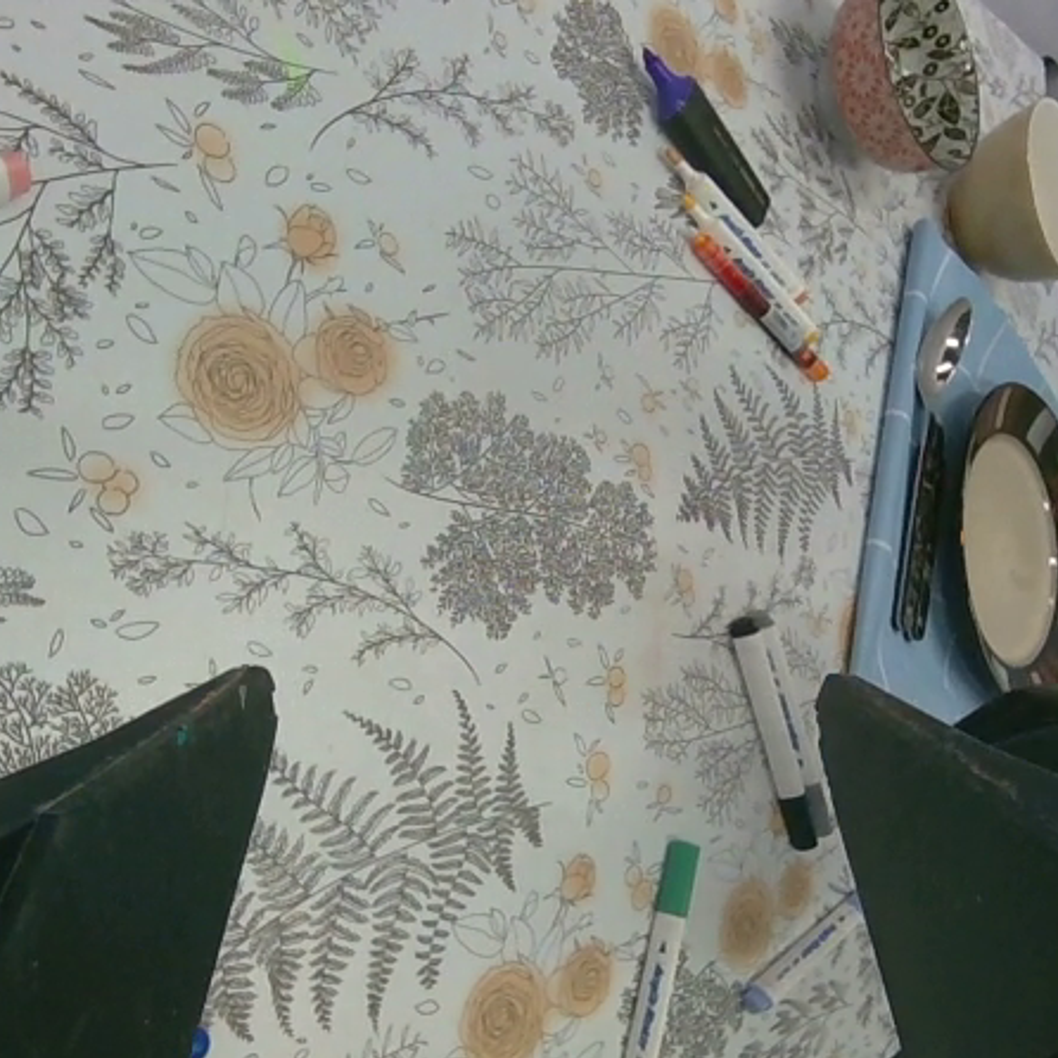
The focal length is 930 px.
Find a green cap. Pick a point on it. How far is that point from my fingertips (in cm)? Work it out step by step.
Where the fingertips would meet: at (544, 690), depth ≈ 14.9 cm
Green cap: at (679, 867), depth ≈ 39.1 cm
Forward = object depth − fingertip depth = 39.1 − 14.9 = 24.2 cm
Right of the fingertips ≈ 5.5 cm
Down from the fingertips ≈ 10.4 cm
Distance = √(forward² + right² + down²) = √(24.2² + 5.5² + 10.4²) = 26.9 cm
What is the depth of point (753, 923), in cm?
43.5
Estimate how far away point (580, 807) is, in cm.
36.3
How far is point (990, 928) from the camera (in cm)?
9.2
